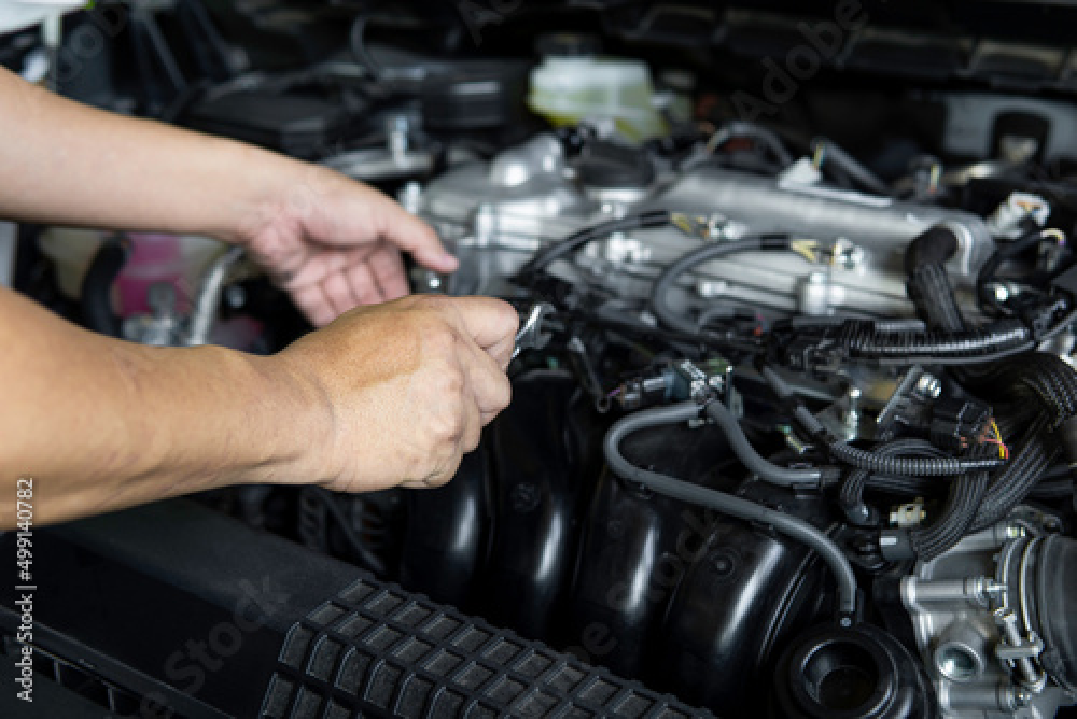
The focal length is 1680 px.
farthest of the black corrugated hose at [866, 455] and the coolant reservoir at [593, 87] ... the coolant reservoir
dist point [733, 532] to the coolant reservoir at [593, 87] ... 691mm
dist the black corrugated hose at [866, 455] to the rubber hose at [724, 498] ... 88mm
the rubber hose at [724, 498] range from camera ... 1008mm
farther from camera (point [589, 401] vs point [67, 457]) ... point [589, 401]
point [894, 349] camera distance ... 1064mm
